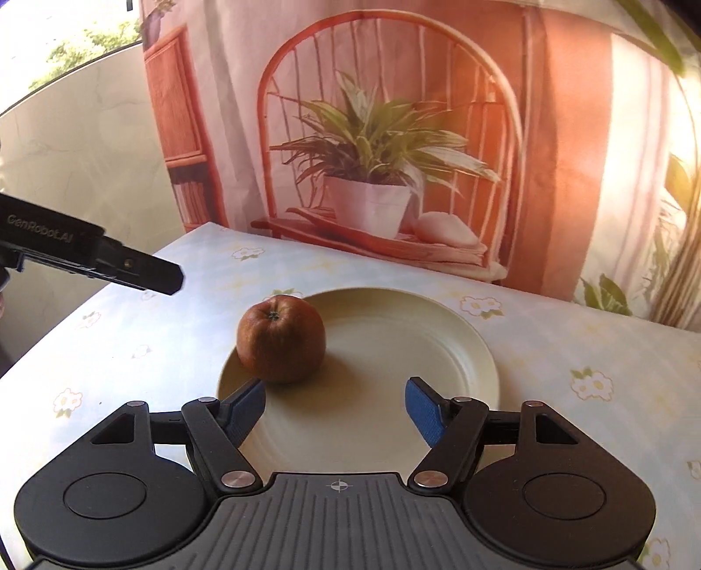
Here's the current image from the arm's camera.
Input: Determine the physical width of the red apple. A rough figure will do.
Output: 6 cm
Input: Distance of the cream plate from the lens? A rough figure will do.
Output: 21 cm
